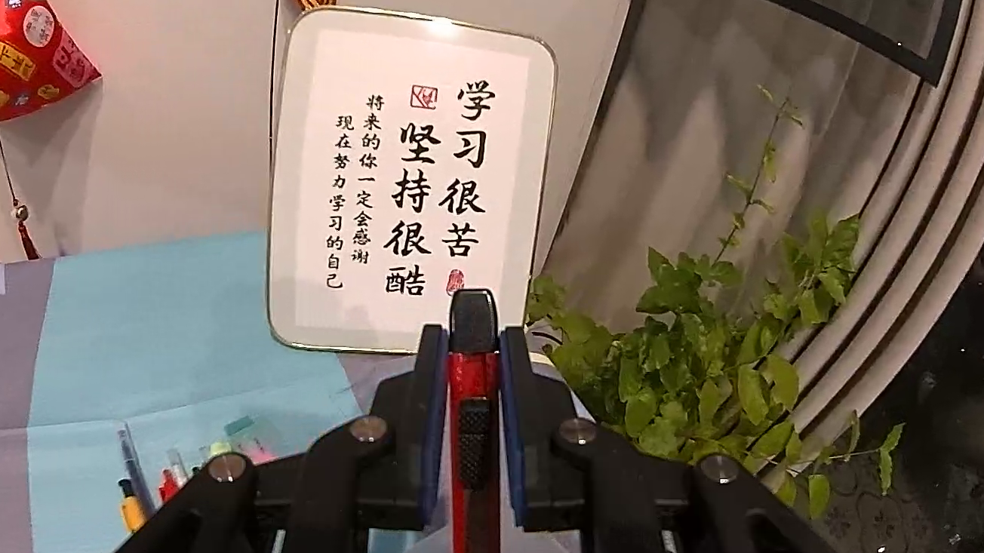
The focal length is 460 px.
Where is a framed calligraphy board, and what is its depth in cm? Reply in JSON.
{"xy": [410, 127], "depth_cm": 30.6}
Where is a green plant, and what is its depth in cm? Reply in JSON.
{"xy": [700, 379], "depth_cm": 54.4}
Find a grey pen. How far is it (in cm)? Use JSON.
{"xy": [126, 437], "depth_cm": 20.8}
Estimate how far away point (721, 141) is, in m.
0.668
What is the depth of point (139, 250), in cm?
34.5
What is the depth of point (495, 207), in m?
0.330
